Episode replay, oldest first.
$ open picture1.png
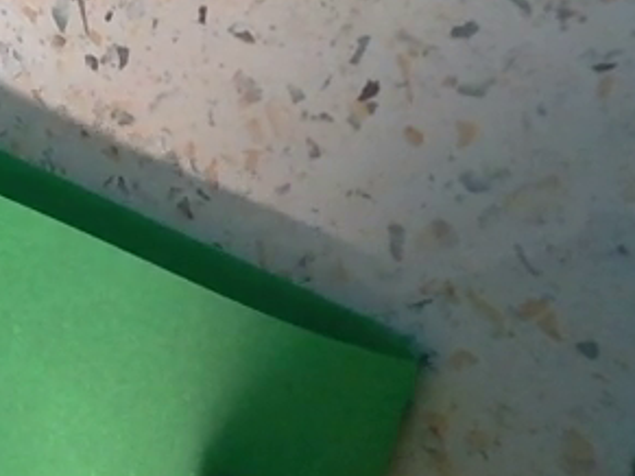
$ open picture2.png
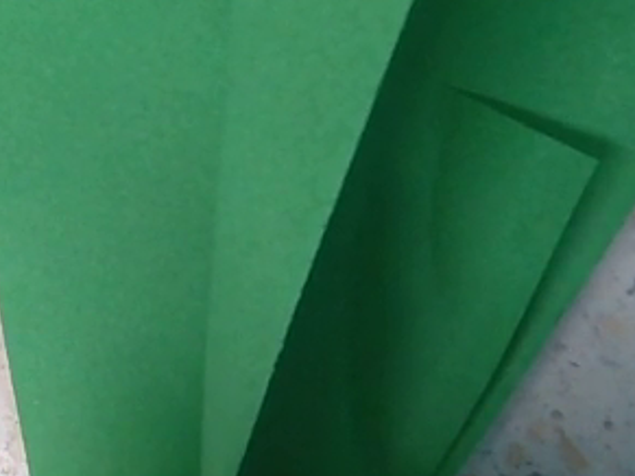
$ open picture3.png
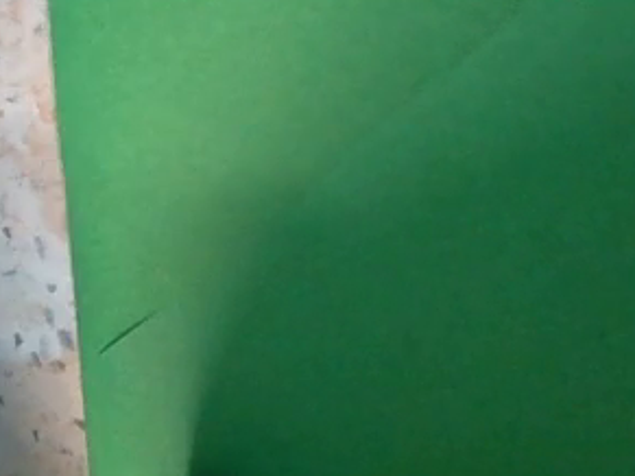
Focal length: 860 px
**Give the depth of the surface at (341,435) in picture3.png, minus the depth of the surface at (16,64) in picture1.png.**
-28 mm

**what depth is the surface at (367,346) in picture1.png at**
approximately 89 mm

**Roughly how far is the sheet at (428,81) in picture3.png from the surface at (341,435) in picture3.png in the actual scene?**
approximately 32 mm

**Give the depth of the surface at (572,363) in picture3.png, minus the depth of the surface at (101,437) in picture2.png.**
-33 mm

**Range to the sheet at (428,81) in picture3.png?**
approximately 61 mm

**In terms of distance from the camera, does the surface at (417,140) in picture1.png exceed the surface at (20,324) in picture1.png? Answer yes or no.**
no

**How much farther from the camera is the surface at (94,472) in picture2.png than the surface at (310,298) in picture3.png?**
21 mm

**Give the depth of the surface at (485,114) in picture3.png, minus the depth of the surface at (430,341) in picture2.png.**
-31 mm

